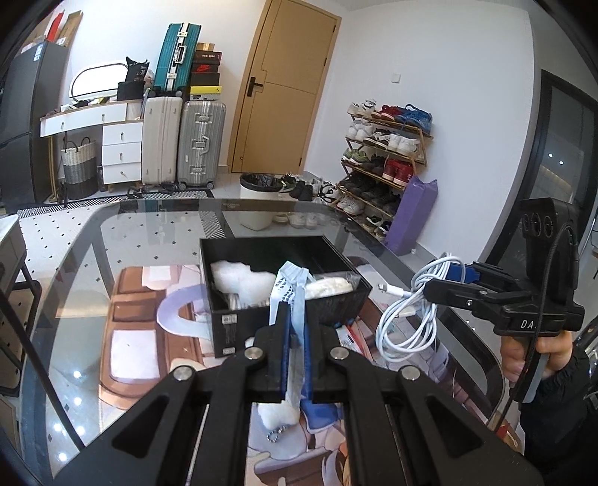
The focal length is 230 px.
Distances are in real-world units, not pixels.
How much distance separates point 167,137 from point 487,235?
2.34 metres

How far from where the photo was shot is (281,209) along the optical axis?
60.8cm

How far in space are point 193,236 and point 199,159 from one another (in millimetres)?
1496

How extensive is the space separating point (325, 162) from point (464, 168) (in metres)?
1.50

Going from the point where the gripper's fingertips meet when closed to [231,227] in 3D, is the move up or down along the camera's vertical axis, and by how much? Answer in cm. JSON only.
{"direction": "up", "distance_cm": 8.0}

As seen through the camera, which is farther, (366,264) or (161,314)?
(366,264)

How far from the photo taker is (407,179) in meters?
1.38

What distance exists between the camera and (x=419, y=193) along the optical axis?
1261mm

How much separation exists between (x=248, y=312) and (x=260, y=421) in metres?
0.10

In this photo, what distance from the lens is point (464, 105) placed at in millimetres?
1024

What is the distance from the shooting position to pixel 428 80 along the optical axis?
118.5 centimetres

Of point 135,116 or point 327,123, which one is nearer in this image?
point 135,116

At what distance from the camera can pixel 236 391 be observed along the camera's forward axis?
0.06 m

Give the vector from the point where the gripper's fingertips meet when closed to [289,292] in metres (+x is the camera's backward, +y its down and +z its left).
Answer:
(0.005, -0.010, 0.004)

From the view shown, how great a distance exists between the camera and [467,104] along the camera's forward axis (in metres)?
1.00

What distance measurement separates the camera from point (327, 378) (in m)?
0.07

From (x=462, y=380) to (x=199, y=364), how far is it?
0.35m

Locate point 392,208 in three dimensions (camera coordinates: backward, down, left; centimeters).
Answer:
(-152.6, -29.0, -67.5)

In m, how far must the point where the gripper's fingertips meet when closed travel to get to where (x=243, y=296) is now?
0.10

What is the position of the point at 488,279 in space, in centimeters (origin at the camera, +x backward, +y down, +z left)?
(-18.4, 3.3, -20.7)

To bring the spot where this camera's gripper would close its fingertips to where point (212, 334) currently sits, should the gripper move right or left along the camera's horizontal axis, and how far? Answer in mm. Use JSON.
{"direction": "left", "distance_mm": 76}

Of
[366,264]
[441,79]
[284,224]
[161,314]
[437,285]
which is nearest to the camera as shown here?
[437,285]

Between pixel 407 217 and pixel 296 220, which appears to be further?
pixel 407 217

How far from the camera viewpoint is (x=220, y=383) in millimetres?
62

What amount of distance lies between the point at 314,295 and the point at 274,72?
2453mm

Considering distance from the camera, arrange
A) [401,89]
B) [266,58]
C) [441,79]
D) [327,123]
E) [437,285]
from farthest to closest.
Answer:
[327,123], [266,58], [401,89], [441,79], [437,285]

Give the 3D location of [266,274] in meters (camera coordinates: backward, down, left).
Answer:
(-0.236, 0.027, 0.032)
